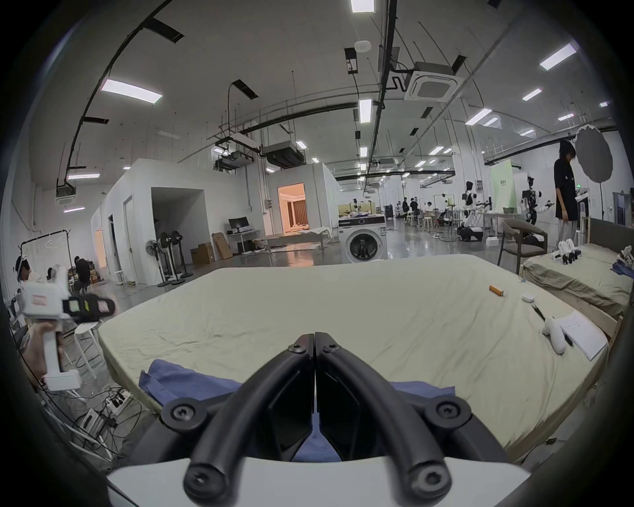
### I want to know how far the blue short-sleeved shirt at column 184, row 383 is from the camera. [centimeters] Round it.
29 cm, roughly.

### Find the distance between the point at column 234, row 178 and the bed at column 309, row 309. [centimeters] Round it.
That's roughly 730 cm.

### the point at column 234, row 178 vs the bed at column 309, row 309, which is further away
That would be the point at column 234, row 178.

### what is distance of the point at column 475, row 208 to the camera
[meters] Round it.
Approximately 3.54 m.

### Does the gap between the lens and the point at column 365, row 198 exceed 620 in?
no

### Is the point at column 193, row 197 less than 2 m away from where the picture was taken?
no

